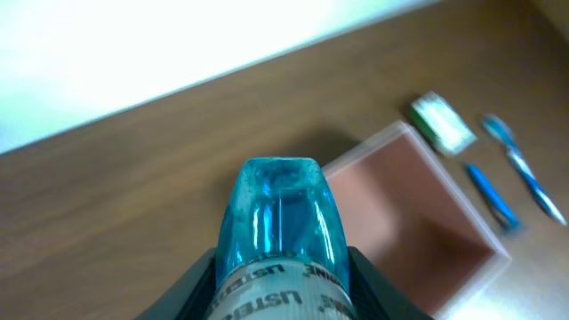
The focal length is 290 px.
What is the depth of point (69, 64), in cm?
30.7
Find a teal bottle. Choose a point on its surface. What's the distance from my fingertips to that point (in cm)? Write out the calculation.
Where the fingertips would meet: pixel (282, 262), depth ≈ 9.5 cm
Teal bottle: pixel (281, 222), depth ≈ 7.7 cm
Ahead = object depth - fingertip depth = 7.7 - 9.5 = -1.8 cm
Right of the fingertips ≈ 0.0 cm
Down from the fingertips ≈ -1.7 cm
Straight-line distance = √(ahead² + right² + down²) = √((-1.8)² + 0.0² + (-1.7)²) = 2.5 cm
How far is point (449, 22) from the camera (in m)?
0.568
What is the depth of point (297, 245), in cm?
7.4
